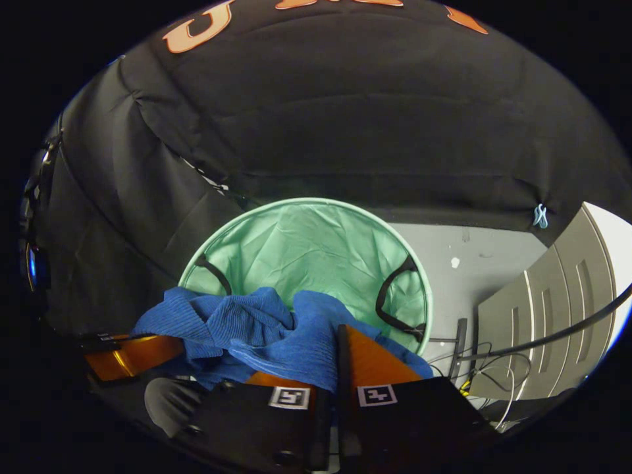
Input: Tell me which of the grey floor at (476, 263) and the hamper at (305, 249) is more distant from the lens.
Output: The grey floor.
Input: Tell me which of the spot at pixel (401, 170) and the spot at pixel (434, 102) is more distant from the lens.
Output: The spot at pixel (401, 170).
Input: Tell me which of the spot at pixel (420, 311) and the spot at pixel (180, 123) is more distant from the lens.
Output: The spot at pixel (180, 123).
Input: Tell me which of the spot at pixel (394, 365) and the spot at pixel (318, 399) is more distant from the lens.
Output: The spot at pixel (394, 365).
